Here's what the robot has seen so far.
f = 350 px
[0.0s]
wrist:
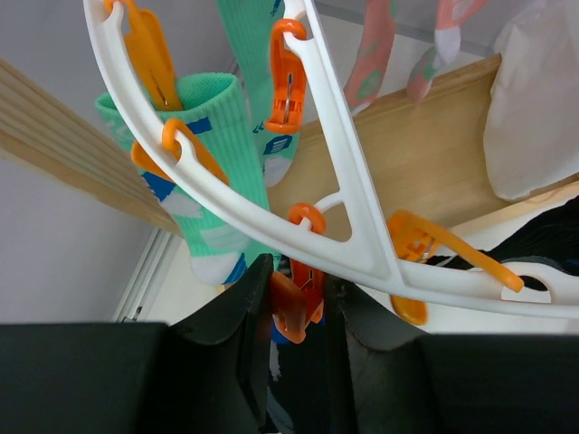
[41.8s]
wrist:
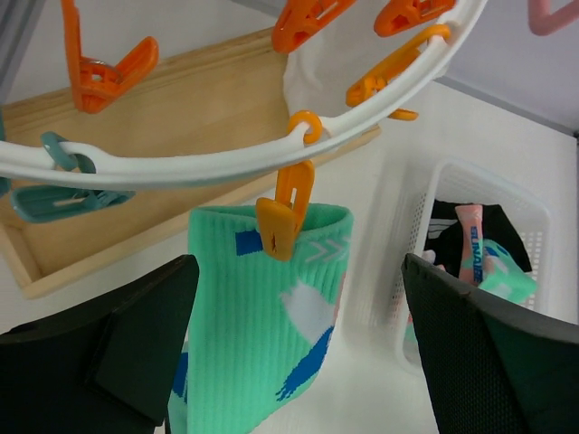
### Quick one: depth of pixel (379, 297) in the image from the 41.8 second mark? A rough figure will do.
Close to 610 mm.

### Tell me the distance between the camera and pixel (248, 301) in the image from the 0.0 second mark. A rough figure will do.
About 94 mm.

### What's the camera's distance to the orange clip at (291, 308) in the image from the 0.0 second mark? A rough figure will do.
124 mm or so.

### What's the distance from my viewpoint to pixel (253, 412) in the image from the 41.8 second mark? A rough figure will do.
About 195 mm from the camera.

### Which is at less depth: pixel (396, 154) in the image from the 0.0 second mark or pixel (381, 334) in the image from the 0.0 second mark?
Pixel (381, 334) in the image from the 0.0 second mark, it seems.

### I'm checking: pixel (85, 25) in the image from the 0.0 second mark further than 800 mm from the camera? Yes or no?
no

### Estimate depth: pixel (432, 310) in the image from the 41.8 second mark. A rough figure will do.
Its depth is about 114 mm.

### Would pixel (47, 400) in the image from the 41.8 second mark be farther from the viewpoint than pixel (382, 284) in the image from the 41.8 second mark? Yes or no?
no

